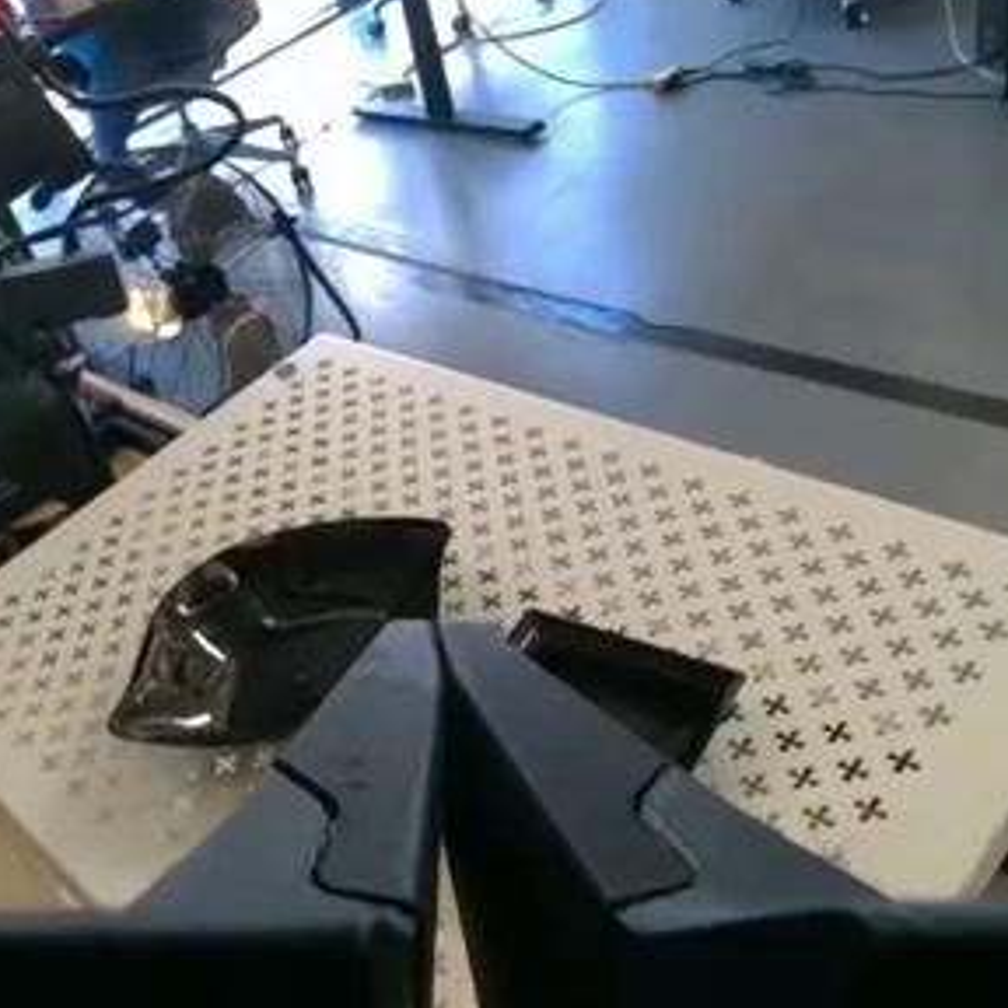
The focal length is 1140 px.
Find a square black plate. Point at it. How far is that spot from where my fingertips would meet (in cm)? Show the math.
Where the fingertips would meet: pixel (449, 660), depth ≈ 10.9 cm
Square black plate: pixel (663, 691), depth ≈ 28.4 cm
Forward = object depth - fingertip depth = 28.4 - 10.9 = 17.5 cm
Right of the fingertips ≈ 7.0 cm
Down from the fingertips ≈ 3.7 cm
Straight-line distance = √(forward² + right² + down²) = √(17.5² + 7.0² + 3.7²) = 19.2 cm
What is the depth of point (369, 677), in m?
0.09
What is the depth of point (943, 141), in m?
2.54
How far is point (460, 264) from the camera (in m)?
2.72
